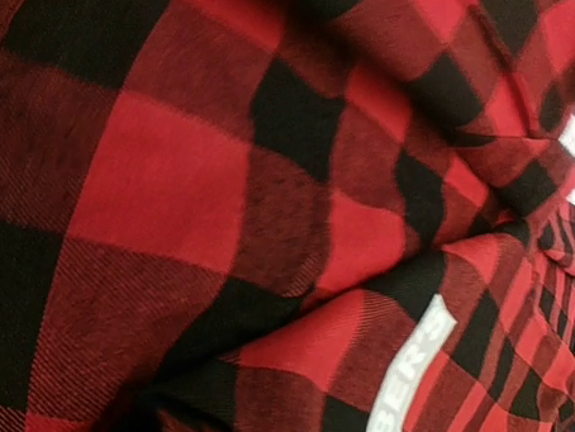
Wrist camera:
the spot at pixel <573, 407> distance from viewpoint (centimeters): 28.3
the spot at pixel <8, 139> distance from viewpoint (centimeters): 8.2
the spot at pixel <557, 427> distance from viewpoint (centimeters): 28.0
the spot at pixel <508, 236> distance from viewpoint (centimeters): 20.4
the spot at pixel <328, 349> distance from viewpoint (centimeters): 12.0
